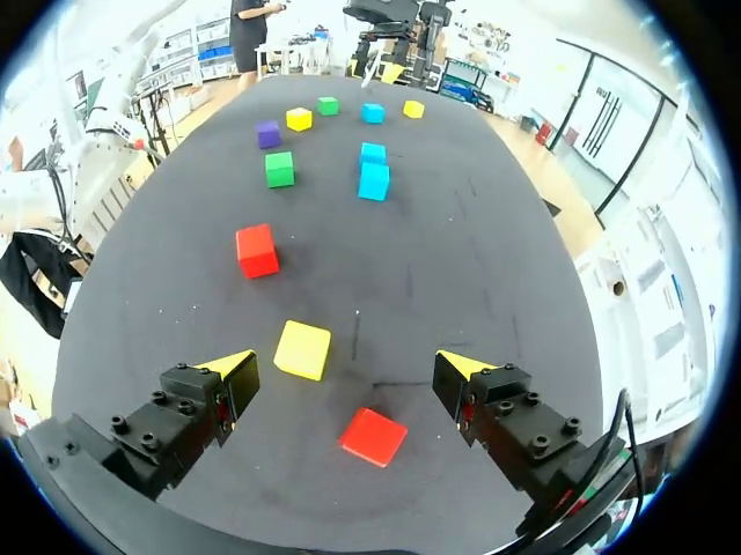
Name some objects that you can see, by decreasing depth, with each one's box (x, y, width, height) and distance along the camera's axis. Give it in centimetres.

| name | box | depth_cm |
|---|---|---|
| yellow cube | [403, 101, 22, 18] | 42.3 |
| green cube | [318, 97, 21, 19] | 37.5 |
| blue cube | [361, 103, 23, 21] | 37.3 |
| yellow cube | [286, 108, 27, 24] | 32.8 |
| purple cube | [256, 121, 25, 28] | 28.9 |
| blue cube | [360, 142, 27, 24] | 27.2 |
| blue cube | [358, 163, 32, 38] | 24.7 |
| green cube | [265, 151, 30, 37] | 24.1 |
| red box | [236, 223, 43, 56] | 17.9 |
| yellow cube | [273, 320, 58, 62] | 14.3 |
| red box | [339, 408, 69, 59] | 11.8 |

